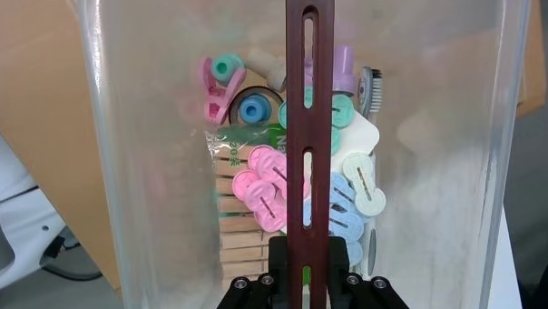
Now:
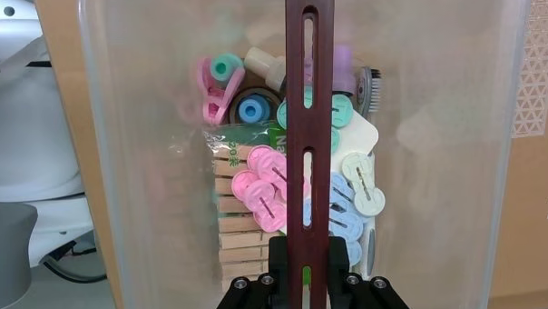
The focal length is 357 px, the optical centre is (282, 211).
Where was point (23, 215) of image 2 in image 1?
out of view
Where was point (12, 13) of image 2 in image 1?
out of view
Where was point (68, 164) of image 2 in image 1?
[18, 161]
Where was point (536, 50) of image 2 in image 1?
out of view
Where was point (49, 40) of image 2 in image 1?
out of view
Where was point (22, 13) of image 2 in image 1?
out of view
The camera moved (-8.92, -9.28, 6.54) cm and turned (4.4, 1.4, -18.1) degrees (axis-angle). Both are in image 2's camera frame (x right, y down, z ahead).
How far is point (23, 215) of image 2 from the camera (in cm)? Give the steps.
Match in image 1: out of view, so can't triangulate
Estimated depth ≈ 33.2 cm
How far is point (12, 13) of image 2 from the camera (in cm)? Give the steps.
Match in image 1: out of view, so can't triangulate
Estimated depth ≈ 47.0 cm
